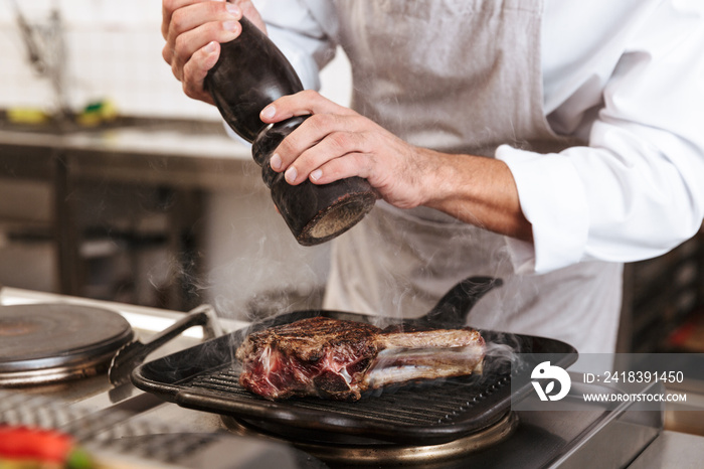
(1) What is the maximum extent of the grilled steak?
Solution: 0.199 meters
(2) What's the camera depth reading for the cast iron grill pan?
Solution: 0.853 meters
